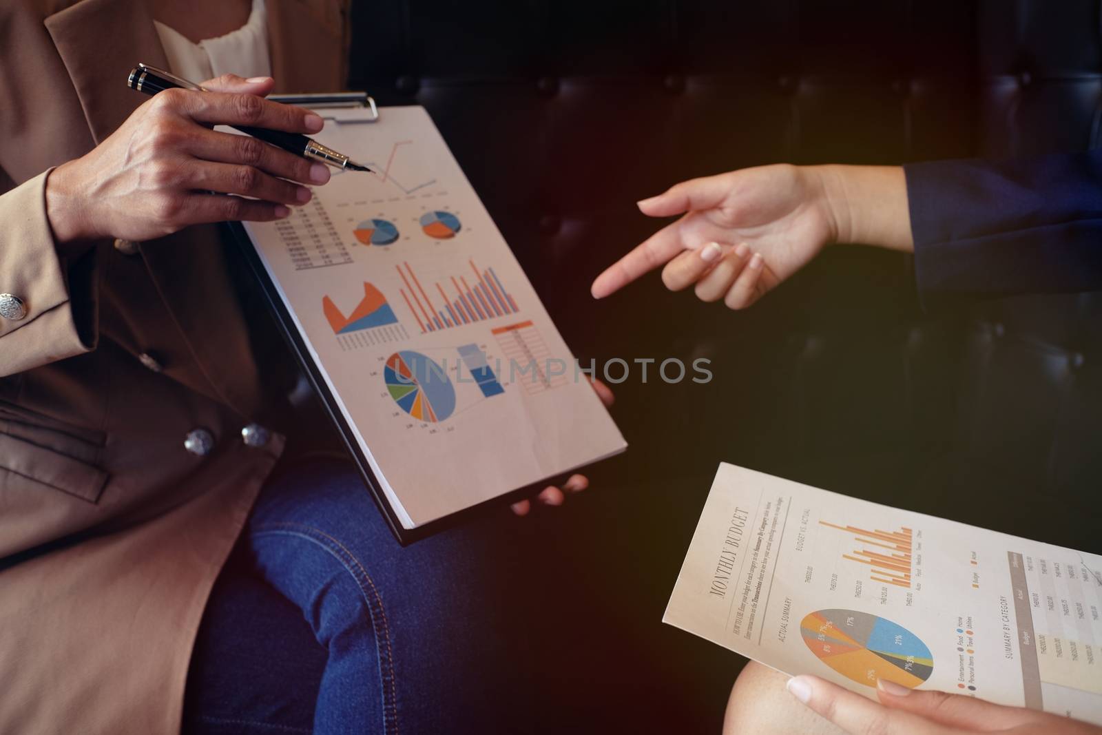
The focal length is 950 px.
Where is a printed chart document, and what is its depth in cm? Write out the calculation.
Location: (428, 325)
Endpoints: (319, 110), (517, 487)
Span in pixels = sqrt((517 - 319)^2 + (487 - 110)^2) = 426 px
Physical span: about 27.9 cm
Depth = focal length * physical span / span in pixels = 950 * 27.9 / 426 = 62.2 cm
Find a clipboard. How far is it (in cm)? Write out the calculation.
Location: (326, 384)
Endpoints: (273, 96), (435, 532)
Span in pixels = sqrt((435 - 273)^2 + (532 - 96)^2) = 465 px
Physical span: about 28.4 cm
Depth = focal length * physical span / span in pixels = 950 * 28.4 / 465 = 58.0 cm
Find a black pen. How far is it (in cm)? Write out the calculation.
Location: (273, 137)
Endpoints: (131, 71), (369, 170)
Span in pixels = sqrt((369 - 131)^2 + (170 - 71)^2) = 258 px
Physical span: about 14.8 cm
Depth = focal length * physical span / span in pixels = 950 * 14.8 / 258 = 54.5 cm
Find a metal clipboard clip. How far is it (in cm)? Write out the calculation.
Location: (332, 101)
Endpoints: (268, 96), (378, 108)
Span in pixels = sqrt((378 - 268)^2 + (108 - 96)^2) = 111 px
Physical span: about 7.6 cm
Depth = focal length * physical span / span in pixels = 950 * 7.6 / 111 = 65.0 cm
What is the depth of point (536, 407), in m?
0.627
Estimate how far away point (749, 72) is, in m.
0.822
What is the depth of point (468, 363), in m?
0.617
